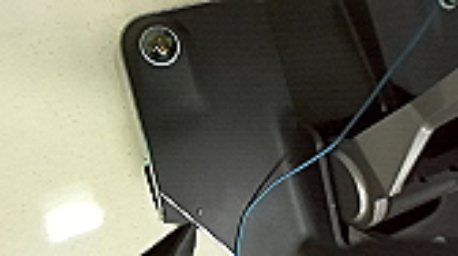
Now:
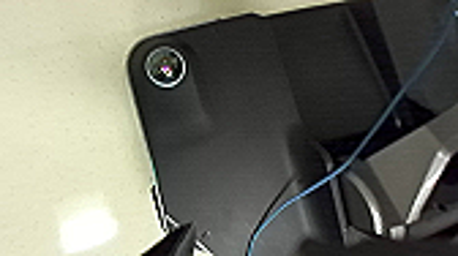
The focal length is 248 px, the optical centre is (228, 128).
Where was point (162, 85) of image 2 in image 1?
[156, 64]
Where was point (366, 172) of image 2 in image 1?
[354, 150]
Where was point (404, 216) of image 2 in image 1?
[388, 188]
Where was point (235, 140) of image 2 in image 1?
[229, 120]
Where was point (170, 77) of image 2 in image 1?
[164, 56]
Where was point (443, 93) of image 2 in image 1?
[425, 80]
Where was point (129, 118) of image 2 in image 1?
[119, 102]
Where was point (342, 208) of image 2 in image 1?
[329, 185]
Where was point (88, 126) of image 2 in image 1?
[77, 109]
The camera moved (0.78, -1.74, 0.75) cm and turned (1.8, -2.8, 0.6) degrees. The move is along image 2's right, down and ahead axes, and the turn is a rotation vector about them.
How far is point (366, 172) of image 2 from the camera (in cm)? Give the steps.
Same point in image 1: (354, 150)
Lens distortion: small
Corrected for the turn = (354, 150) rotated by (-1.8, 2.8, -0.6) degrees = (370, 157)
Disparity in y = 157 - 172 = -15 px
Pixels from centre = 157 - 128 = 29 px
Depth = (focal length * move down - pixels from centre * move ahead) / disparity = (248 * (-1.74) - 29 * 0.75) / (-15) = (-431.52 - 21.75) / (-15) = -453.27 / (-15) = 30.2 cm
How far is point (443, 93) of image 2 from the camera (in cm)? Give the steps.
Same point in image 1: (425, 80)
Lens distortion: small
Corrected for the turn = (425, 80) rotated by (-1.8, 2.8, -0.6) degrees = (444, 84)
Disparity in y = 84 - 93 = -9 px, too small to triangulate
Estimated depth ≈ 42.3 cm
